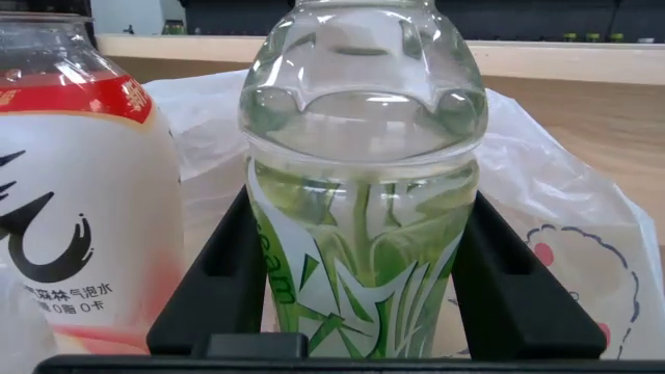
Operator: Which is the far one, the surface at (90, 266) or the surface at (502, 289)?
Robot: The surface at (90, 266) is the more distant one.
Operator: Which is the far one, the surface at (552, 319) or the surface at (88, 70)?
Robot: The surface at (88, 70) is the more distant one.
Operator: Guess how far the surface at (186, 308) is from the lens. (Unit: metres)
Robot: Approximately 0.073 m.
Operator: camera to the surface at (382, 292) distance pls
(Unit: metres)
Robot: Roughly 0.087 m from the viewpoint.
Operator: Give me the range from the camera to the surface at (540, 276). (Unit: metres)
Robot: Approximately 0.081 m.
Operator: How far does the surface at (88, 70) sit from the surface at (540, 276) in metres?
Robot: 0.152 m
